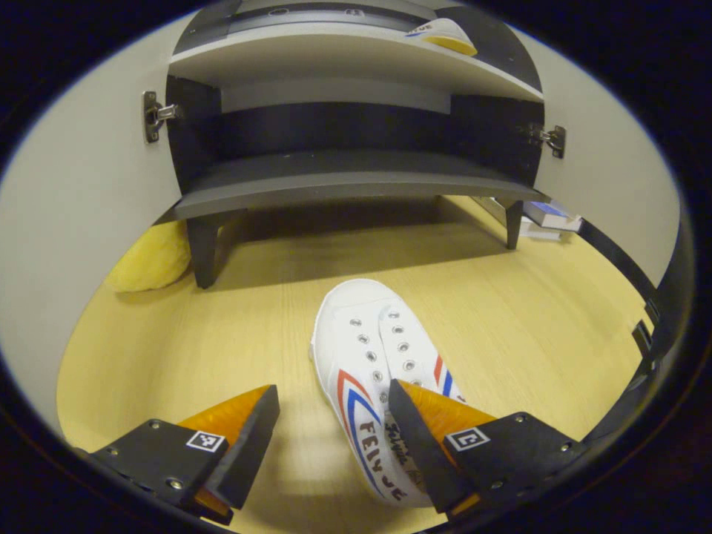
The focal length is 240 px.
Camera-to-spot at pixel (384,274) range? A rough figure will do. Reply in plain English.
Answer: 273 mm or so.
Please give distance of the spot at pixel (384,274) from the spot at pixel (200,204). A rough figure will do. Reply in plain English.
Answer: It's about 209 mm.
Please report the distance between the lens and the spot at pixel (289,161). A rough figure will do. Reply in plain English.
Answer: It's roughly 278 mm from the lens.
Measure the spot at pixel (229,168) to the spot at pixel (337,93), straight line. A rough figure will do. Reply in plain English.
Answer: I'd say 254 mm.
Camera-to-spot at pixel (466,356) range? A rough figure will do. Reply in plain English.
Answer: It's 182 mm away.
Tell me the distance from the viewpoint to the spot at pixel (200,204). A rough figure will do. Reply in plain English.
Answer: Depth: 163 mm.
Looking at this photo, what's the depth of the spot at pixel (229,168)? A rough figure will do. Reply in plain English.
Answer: 269 mm.
